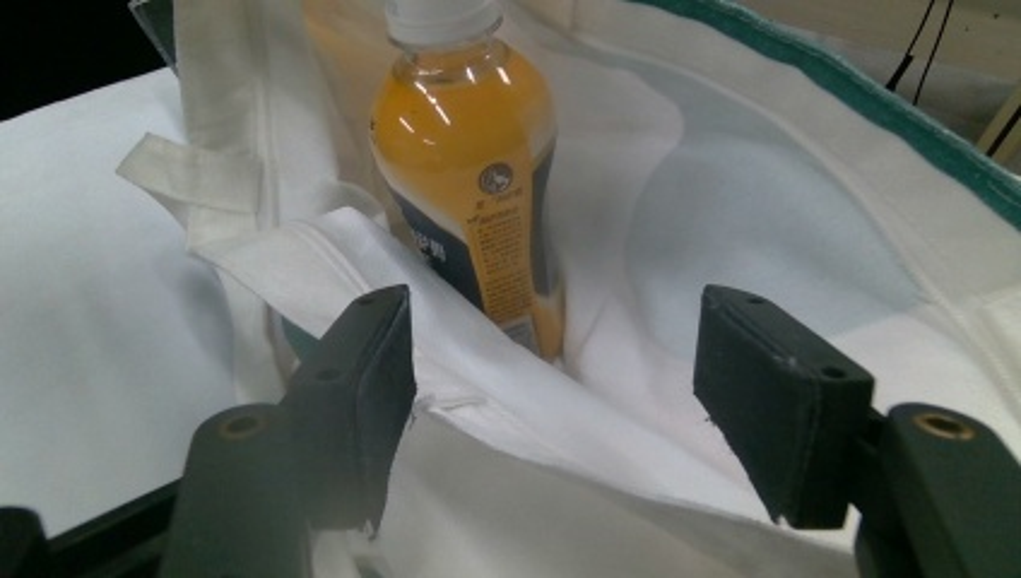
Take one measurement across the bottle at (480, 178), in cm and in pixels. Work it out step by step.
Physical span ≈ 5.0 cm
Edge pixels: (388, 183), (546, 176)
Span in the image = √((546 - 388)² + (183 - 176)²) = 158 px
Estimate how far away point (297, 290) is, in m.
0.171
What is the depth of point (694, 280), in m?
0.224
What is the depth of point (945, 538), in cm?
4.7
